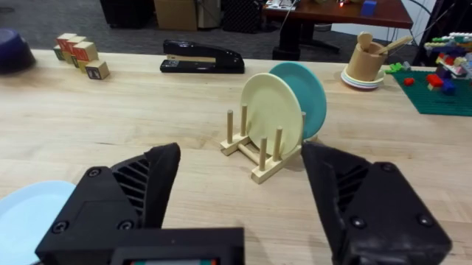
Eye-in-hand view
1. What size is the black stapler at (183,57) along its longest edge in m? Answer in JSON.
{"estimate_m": 0.159}
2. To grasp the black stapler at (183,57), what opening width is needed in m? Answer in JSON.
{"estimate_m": 0.058}
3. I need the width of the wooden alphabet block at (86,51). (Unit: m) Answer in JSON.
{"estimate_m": 0.044}
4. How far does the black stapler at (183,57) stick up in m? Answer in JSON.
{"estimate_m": 0.056}
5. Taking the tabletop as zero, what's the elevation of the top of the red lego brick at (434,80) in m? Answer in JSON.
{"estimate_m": 0.023}
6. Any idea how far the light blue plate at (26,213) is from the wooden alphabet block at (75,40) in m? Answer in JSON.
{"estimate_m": 0.404}
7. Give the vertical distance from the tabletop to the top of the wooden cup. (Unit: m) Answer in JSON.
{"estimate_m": 0.068}
